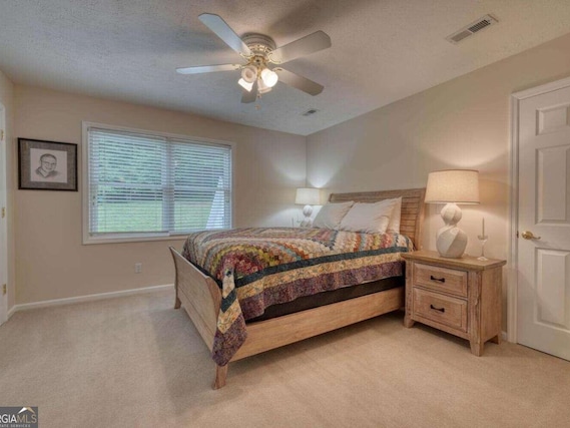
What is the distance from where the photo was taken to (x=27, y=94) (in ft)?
10.5

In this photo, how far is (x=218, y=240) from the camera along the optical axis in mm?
2458

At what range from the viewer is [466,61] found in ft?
8.10

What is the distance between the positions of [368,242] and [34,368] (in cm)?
280

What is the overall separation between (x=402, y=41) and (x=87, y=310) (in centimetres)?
416

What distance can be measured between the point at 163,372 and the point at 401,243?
7.89 ft

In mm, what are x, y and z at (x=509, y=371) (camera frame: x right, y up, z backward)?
(1606, -1124, -1910)

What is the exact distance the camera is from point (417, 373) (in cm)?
190

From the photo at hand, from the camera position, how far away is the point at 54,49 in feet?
8.08

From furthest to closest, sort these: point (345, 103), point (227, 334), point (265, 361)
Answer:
point (345, 103) > point (265, 361) > point (227, 334)

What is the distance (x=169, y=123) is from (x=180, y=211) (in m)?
1.26

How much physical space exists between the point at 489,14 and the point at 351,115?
86.2 inches

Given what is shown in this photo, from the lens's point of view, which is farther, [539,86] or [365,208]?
[365,208]

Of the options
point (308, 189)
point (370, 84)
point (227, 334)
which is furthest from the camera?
point (308, 189)

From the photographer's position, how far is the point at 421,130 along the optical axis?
3.12m

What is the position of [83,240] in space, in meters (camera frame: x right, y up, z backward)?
(-2.48, -0.32, -3.50)

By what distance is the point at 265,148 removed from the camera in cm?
475

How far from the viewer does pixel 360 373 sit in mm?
1913

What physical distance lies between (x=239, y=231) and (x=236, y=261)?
4.17 ft

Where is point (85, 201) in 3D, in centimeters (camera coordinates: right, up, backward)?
(-246, 15, -350)

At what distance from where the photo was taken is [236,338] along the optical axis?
1.75 m

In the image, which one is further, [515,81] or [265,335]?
[515,81]

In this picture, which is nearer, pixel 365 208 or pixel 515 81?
pixel 515 81
